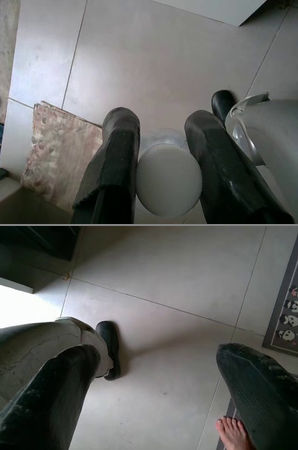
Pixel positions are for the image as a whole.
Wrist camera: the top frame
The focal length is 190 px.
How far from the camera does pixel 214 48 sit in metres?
0.577

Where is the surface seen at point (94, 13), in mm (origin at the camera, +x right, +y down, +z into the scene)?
(-192, -325, 633)

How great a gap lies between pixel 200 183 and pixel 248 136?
0.213m

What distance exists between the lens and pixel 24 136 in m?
0.803

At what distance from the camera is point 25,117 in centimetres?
78.1

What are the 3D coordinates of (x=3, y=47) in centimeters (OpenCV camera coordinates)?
(-62.4, -26.6, 79.0)

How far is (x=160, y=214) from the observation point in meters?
0.069

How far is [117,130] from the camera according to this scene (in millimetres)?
75

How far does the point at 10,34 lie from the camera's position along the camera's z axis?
0.761 metres

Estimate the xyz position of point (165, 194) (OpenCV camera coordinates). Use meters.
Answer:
(0.005, 0.031, 0.070)

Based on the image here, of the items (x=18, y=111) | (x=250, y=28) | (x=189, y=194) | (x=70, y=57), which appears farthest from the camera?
(x=18, y=111)

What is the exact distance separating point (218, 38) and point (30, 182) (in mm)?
963

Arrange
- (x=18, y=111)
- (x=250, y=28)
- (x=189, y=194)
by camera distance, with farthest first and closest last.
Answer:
(x=18, y=111) → (x=250, y=28) → (x=189, y=194)

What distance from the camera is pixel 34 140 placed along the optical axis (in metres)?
0.789

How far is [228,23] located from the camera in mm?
549

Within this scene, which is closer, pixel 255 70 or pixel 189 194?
pixel 189 194

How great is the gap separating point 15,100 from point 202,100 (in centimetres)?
74.7

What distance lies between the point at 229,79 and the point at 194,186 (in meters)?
0.573

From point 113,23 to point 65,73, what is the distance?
10.12 inches

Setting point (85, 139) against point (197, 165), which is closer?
point (197, 165)

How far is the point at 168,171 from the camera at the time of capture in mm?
72

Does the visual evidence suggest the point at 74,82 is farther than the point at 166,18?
Yes

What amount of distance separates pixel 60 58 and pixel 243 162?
0.763m
